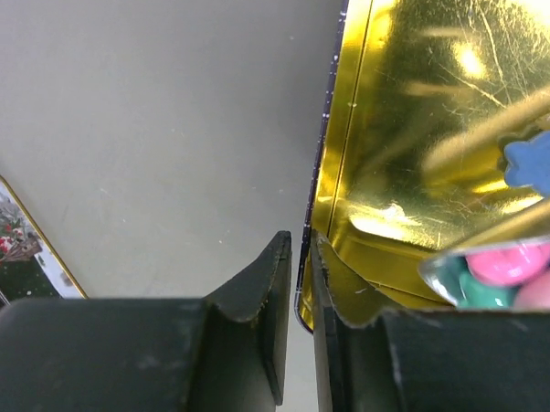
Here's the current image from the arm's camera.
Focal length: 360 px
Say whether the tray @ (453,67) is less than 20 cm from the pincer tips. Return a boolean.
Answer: true
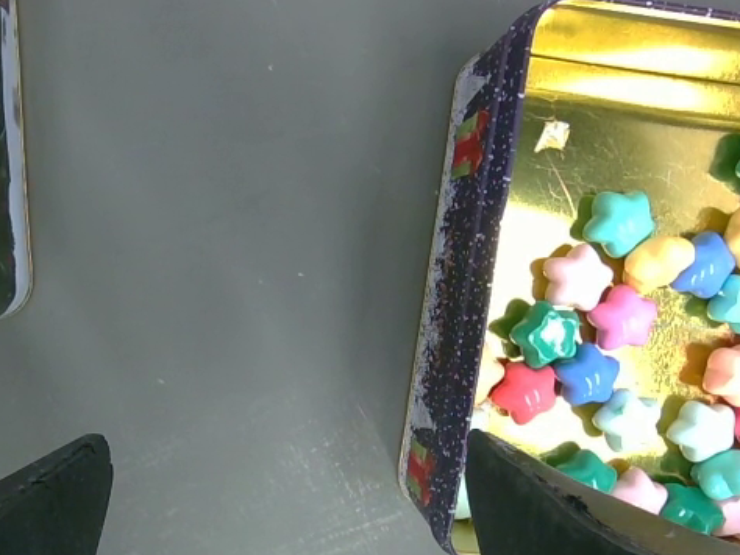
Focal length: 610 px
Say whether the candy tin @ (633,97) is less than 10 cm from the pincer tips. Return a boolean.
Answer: false
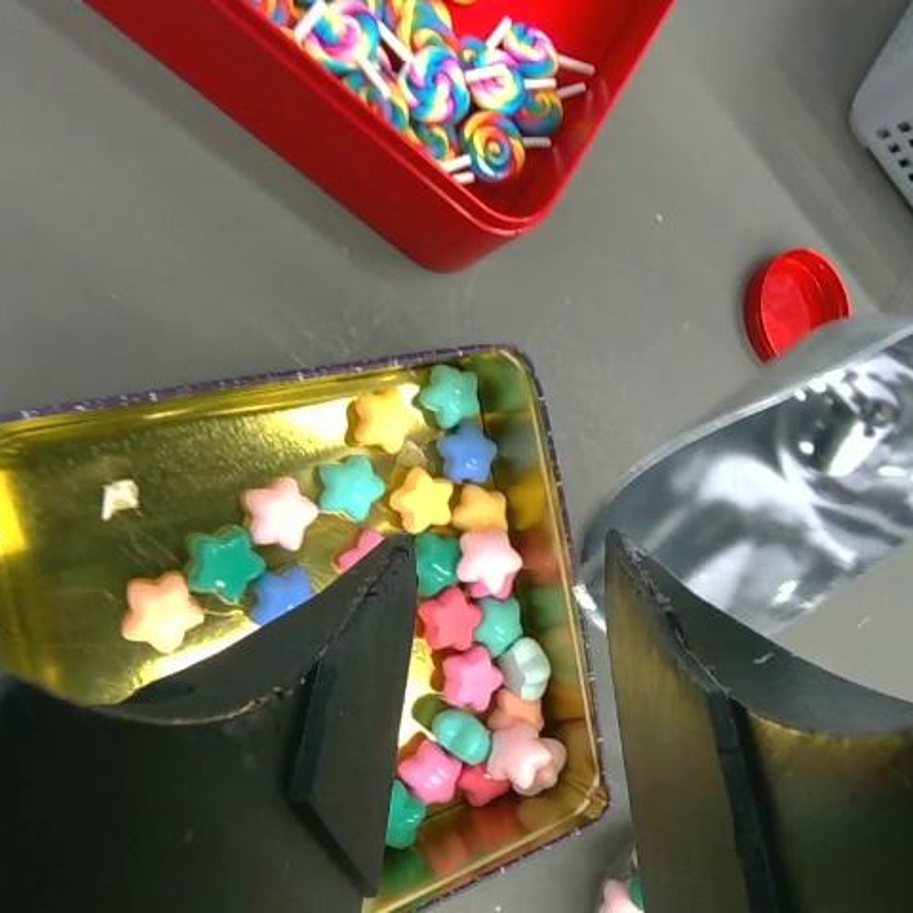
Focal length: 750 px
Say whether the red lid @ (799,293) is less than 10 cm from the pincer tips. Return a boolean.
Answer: false
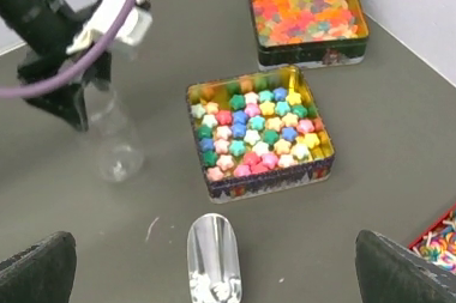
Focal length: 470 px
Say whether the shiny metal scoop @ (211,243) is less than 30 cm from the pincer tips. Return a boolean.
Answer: false
